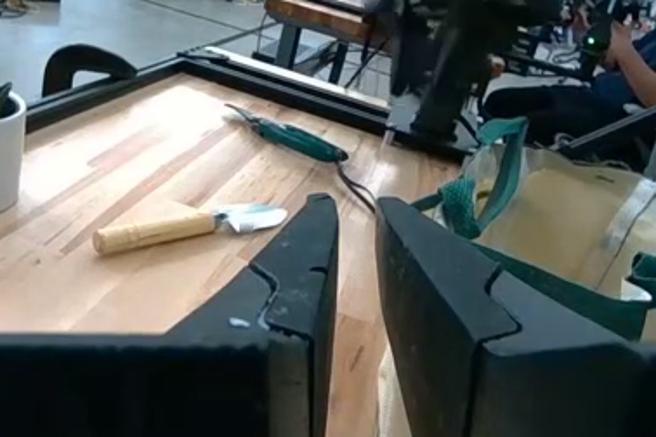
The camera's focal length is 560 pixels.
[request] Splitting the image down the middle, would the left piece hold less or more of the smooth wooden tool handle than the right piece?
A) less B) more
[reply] B
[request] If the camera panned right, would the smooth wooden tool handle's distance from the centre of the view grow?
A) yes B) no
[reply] A
